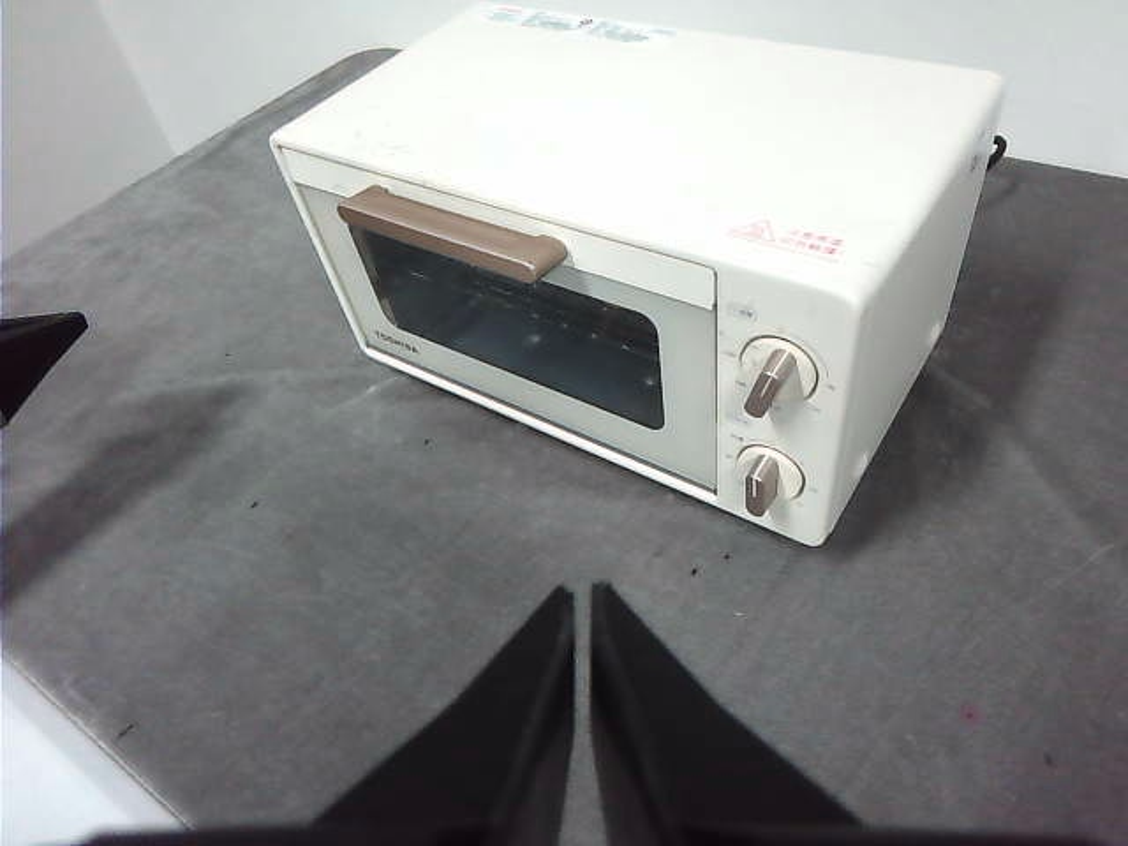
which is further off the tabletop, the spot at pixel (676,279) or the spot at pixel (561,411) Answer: Of the spot at pixel (676,279) and the spot at pixel (561,411), the spot at pixel (676,279) is higher.
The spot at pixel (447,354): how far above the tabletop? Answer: Relative to the tabletop, the height of the spot at pixel (447,354) is 0.057 m.
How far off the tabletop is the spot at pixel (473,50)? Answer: The spot at pixel (473,50) is 0.204 m above the tabletop.
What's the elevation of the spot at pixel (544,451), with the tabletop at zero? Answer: The spot at pixel (544,451) is 0.000 m above the tabletop.
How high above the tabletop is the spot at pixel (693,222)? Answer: Measured up from the tabletop, the spot at pixel (693,222) is at 0.203 m.
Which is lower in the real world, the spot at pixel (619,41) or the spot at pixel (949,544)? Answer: Of the spot at pixel (619,41) and the spot at pixel (949,544), the spot at pixel (949,544) is lower.
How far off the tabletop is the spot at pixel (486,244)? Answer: The spot at pixel (486,244) is 0.190 m above the tabletop.
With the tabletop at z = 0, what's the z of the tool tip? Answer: To bring its tips level with the tabletop, the hand must descend 0.300 m.
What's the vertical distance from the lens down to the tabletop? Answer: The camera is 0.410 m above the tabletop.
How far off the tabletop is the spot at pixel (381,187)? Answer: The spot at pixel (381,187) is 0.189 m above the tabletop.
